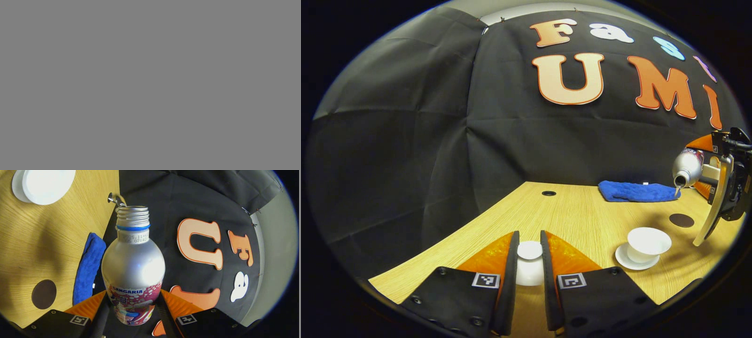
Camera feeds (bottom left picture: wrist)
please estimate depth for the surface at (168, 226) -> 463mm.
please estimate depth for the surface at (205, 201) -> 482mm.
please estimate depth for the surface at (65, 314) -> 61mm.
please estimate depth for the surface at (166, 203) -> 471mm.
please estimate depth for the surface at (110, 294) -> 105mm.
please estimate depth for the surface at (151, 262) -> 90mm.
